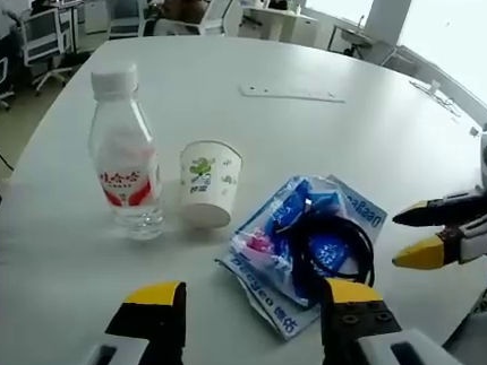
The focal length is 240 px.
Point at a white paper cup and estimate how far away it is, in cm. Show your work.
Location: (210, 163)
Endpoints: (211, 140), (211, 227)
Span in the image = 227 - 140 = 87 px
Actual span ≈ 9.3 cm
Distance from the camera = focal length * actual span / span in the image = 240 * 9.3 / 87 = 25.7 cm
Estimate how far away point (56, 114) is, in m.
0.35
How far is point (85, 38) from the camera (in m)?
3.14
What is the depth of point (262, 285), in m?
0.20
